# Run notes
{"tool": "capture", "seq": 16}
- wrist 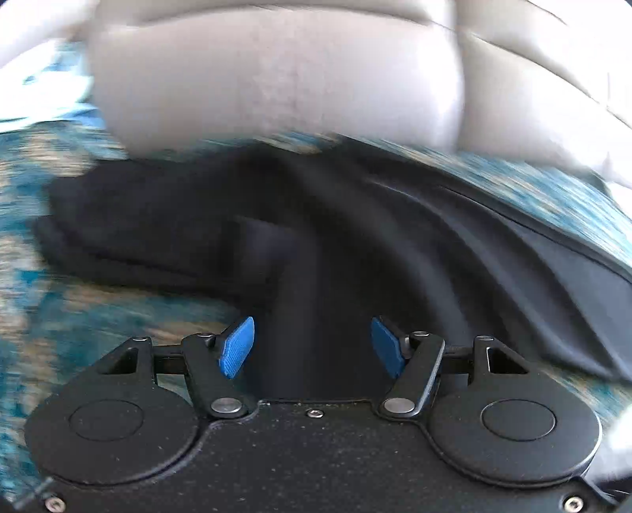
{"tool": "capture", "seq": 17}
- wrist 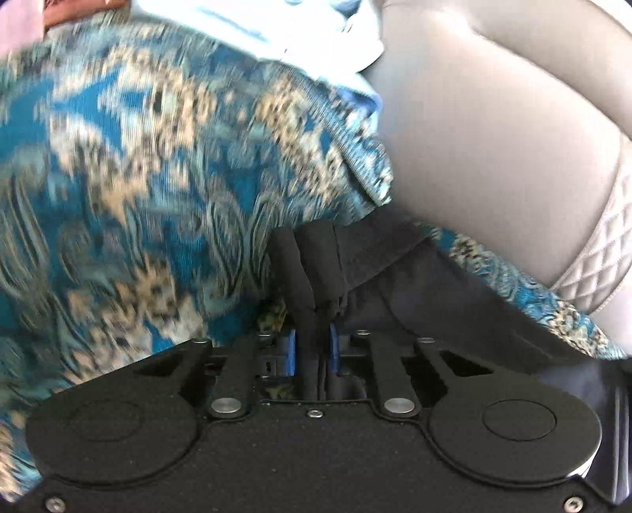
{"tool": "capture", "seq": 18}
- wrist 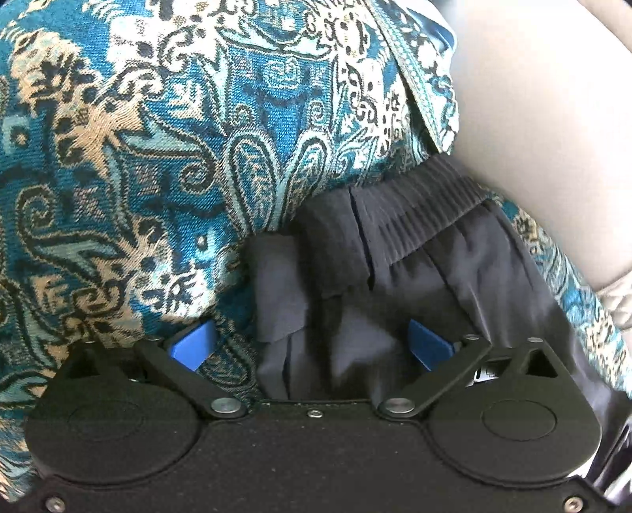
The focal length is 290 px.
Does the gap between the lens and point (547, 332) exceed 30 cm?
No.
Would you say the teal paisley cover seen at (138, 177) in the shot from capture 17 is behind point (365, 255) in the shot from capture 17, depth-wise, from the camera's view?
No.
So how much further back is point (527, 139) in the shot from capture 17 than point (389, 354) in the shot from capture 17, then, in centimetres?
That's about 14.2 cm.
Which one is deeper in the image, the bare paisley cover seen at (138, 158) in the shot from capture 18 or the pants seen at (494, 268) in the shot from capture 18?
The pants, I'd say.
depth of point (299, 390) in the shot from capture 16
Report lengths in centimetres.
It's about 18.1 cm away.
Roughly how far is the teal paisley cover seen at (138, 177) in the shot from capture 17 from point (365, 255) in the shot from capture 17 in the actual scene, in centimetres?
My estimate is 15.1 cm.
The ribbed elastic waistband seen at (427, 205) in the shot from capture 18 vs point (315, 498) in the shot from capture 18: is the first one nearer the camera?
No.
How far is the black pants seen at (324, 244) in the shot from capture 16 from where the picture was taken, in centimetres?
It's about 25.2 cm away.
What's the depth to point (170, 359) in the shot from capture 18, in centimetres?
I'd estimate 8.1 cm.
